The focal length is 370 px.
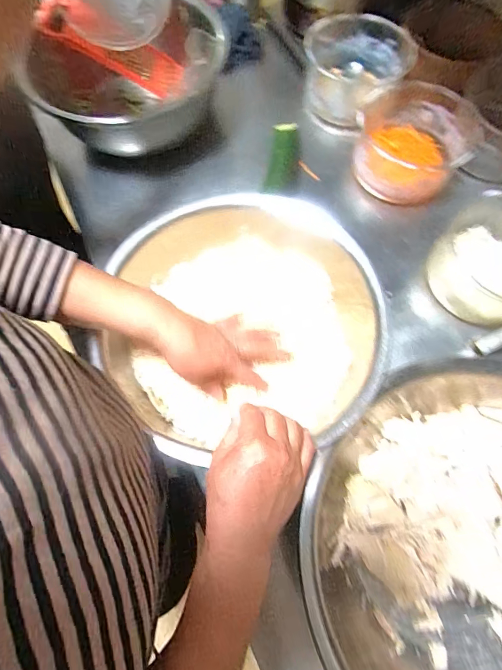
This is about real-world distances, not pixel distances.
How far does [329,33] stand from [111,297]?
0.658 meters

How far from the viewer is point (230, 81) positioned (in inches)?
29.85

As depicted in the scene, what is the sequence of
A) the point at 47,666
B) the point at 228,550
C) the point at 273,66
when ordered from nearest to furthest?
the point at 47,666 < the point at 228,550 < the point at 273,66

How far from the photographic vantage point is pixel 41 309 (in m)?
0.346

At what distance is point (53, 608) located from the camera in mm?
181

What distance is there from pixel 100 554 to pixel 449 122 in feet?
2.462

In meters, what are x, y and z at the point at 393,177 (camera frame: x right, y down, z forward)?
(0.233, -0.257, 0.601)

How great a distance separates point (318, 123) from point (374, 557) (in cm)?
69.0

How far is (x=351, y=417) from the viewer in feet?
1.232

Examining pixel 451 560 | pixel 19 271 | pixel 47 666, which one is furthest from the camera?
pixel 451 560

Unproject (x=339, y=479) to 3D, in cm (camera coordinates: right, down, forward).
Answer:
(10.9, 17.8, 45.4)

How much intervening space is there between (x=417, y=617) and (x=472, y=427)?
0.740 feet

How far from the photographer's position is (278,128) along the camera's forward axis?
0.656m

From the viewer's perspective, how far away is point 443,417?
46.9cm

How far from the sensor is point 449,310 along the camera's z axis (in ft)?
1.800

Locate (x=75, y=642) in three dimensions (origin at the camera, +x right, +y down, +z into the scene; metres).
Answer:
(-0.088, 0.153, 0.184)

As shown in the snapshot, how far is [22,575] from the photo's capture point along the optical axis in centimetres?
17.4

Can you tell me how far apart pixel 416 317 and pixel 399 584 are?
1.136 feet

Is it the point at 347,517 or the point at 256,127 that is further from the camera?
the point at 256,127

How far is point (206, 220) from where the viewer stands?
0.491 m

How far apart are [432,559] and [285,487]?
0.243 m

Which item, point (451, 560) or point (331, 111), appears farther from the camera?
point (331, 111)

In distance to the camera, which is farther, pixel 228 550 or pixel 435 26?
pixel 435 26
